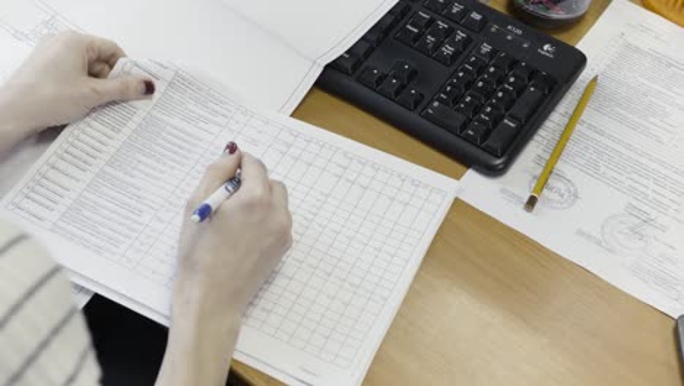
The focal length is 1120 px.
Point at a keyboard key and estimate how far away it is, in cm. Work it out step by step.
Position in the image: (445, 117)
Edge pixels: (426, 108), (464, 125)
Apparent span = √((464 − 426)² + (125 − 108)²) = 42 px
True span ≈ 4.3 cm
Depth = focal length × true span / apparent span = 1120 × 4.3 / 42 = 114.7 cm
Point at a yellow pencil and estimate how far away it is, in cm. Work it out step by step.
Position in the image: (560, 146)
Edge pixels: (528, 211), (597, 75)
Apparent span = √((597 − 528)² + (211 − 75)²) = 153 px
True span ≈ 15.6 cm
Depth = focal length × true span / apparent span = 1120 × 15.6 / 153 = 114.2 cm
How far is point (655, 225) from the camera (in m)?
1.15
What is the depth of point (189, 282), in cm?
104.6
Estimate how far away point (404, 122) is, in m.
1.19
